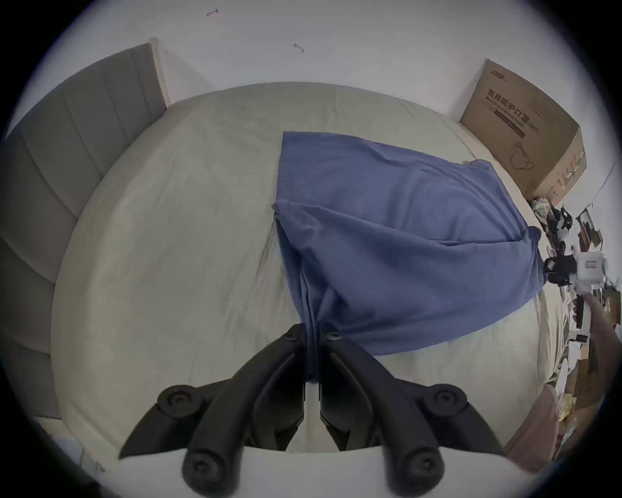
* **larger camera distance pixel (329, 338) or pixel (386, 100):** Pixel (386, 100).
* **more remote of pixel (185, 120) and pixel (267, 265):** Pixel (185, 120).
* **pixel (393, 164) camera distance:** 27.7 cm.
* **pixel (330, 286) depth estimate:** 16.5 cm.
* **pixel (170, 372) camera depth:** 11.7 cm.
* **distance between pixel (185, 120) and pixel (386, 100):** 69.9 cm.
